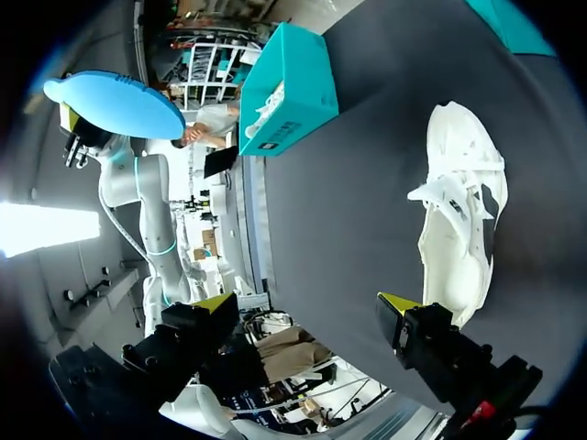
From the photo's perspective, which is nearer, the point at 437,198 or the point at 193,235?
the point at 437,198

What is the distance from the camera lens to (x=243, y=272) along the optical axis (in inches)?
58.21

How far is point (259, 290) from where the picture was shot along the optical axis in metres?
1.227

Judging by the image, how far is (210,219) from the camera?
3.700 m

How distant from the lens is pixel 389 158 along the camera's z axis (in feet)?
0.991

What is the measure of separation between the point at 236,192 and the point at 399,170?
1.275m

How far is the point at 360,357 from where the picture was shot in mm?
404

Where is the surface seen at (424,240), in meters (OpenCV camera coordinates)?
(0.118, 0.015, 0.170)

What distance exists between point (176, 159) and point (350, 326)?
4.785m

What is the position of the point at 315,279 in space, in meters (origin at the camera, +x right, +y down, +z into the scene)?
(0.023, 0.157, 0.549)

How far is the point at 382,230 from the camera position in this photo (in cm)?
33.6

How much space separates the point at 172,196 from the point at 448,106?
4.773m

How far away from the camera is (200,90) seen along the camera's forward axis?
301.8 cm

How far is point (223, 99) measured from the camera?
3579 millimetres

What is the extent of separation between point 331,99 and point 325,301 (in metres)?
0.525

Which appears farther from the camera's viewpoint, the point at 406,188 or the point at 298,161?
the point at 298,161

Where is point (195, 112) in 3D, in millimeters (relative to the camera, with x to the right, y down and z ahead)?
(-2786, -2817, 3584)

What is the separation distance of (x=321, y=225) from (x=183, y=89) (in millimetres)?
4632

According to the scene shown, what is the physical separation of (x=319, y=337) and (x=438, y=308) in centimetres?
60.5

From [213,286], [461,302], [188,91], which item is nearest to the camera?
[461,302]

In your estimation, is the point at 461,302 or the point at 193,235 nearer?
the point at 461,302

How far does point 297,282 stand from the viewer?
653 mm

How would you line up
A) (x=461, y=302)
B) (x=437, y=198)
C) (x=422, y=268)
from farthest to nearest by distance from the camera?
1. (x=422, y=268)
2. (x=461, y=302)
3. (x=437, y=198)
